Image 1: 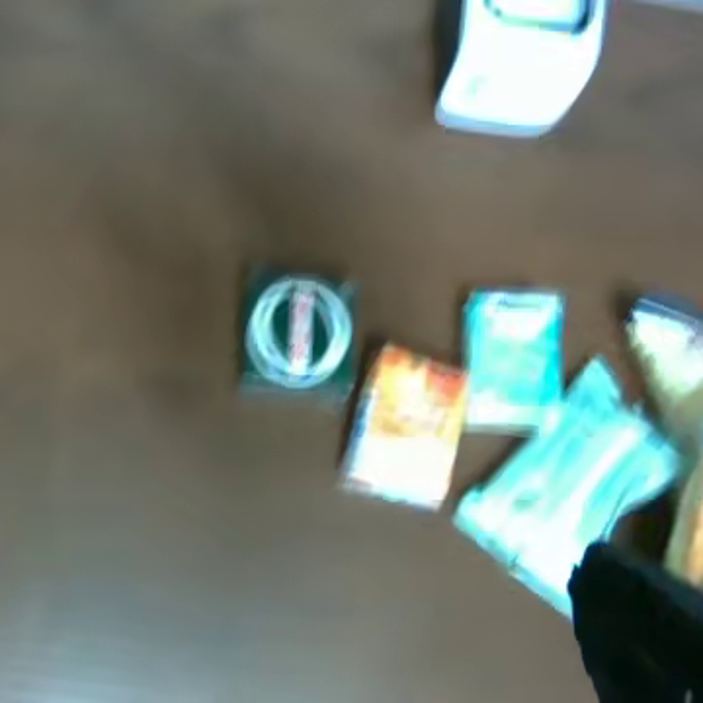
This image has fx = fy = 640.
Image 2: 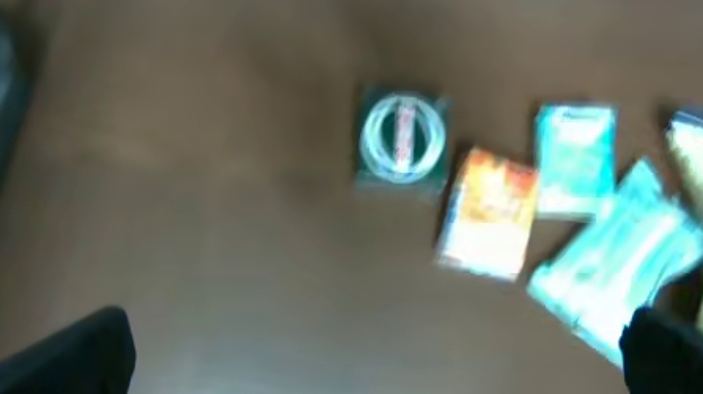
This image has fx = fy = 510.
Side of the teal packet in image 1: right.
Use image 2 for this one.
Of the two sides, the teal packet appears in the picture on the right.
